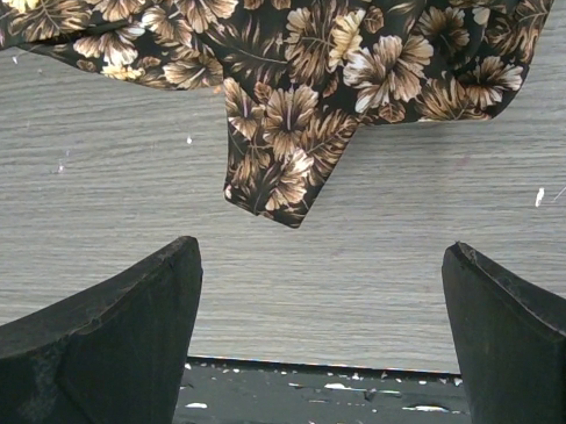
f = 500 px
gripper pushed 13cm where it points... still short of the fabric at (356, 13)? (Y/N)
N
Determine the left-right offset of the fabric from the fingertips.
1.2cm right
